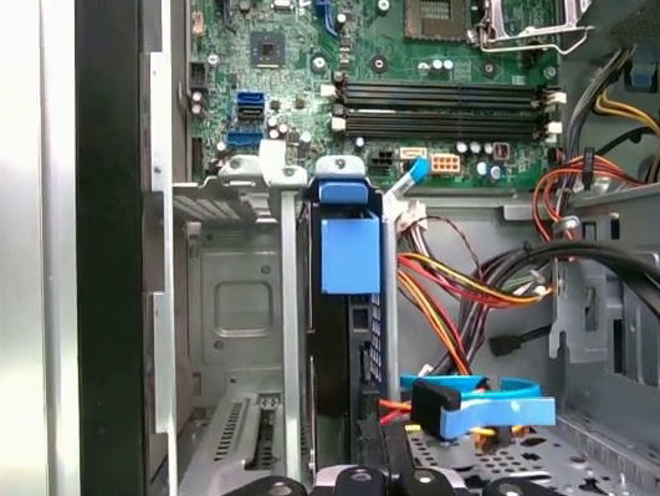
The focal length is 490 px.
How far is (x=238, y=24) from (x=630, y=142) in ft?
0.94

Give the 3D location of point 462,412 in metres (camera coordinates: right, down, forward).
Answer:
(0.038, 0.047, 0.137)

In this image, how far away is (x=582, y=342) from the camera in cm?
28.4

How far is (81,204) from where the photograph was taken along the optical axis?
0.15 metres

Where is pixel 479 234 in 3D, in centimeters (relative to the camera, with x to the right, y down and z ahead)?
(10.3, -0.9, 33.6)

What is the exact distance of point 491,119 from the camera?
32.1 cm

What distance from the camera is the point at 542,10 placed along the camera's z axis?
1.084ft

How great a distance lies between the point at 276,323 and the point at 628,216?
0.22m

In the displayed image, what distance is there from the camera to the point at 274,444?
0.23 metres

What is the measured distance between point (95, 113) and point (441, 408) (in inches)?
5.31

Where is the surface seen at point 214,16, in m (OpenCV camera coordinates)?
(-0.072, -0.145, 0.312)

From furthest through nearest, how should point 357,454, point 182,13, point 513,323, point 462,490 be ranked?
point 513,323 → point 182,13 → point 357,454 → point 462,490

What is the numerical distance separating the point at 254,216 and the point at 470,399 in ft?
0.61

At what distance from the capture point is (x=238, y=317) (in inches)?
12.71

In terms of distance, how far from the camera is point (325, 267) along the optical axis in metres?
0.17

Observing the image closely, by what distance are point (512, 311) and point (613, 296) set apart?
0.244ft

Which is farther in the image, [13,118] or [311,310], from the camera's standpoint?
[13,118]

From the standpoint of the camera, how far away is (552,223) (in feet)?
1.06

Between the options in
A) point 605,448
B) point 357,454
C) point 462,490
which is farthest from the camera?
point 605,448

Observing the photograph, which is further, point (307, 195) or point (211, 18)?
point (211, 18)

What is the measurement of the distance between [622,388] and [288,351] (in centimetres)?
21.3

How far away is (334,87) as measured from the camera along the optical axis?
11.94 inches

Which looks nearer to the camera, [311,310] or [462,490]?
[462,490]
